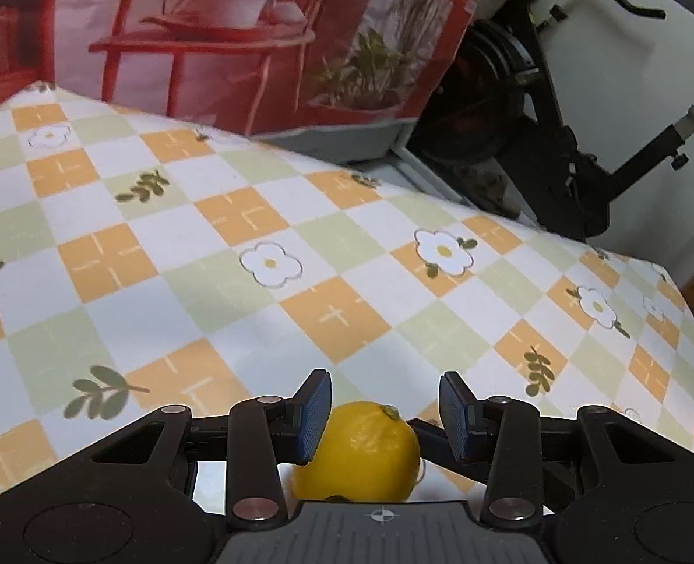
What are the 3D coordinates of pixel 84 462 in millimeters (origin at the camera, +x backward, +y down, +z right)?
(-69, 35, -52)

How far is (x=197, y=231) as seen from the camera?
0.292m

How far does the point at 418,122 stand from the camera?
1.354 m

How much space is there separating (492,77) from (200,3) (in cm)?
84.1

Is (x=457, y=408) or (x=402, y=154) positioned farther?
(x=402, y=154)

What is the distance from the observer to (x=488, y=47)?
3.523 feet

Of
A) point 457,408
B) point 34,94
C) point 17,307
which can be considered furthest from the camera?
point 34,94

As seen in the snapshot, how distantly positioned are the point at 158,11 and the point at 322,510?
73.3 centimetres

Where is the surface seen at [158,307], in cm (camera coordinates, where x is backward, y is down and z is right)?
(-24.2, 1.5, -11.1)

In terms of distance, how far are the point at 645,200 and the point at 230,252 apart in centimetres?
135.6

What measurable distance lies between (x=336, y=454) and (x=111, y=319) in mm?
156

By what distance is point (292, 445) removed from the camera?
98 mm

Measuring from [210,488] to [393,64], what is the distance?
1.051 meters

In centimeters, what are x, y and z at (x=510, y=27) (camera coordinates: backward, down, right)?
(-103.3, -72.9, 44.9)

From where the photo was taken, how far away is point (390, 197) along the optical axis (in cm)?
39.8

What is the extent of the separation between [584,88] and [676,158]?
45.7 cm

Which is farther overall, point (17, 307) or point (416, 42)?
point (416, 42)

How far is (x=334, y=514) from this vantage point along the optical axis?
0.202 feet

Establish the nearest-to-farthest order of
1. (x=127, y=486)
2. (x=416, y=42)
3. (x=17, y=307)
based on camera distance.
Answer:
(x=127, y=486) → (x=17, y=307) → (x=416, y=42)

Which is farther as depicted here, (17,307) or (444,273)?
(444,273)

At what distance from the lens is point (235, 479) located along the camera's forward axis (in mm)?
70

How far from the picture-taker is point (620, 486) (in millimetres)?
58

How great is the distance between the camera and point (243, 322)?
0.255m
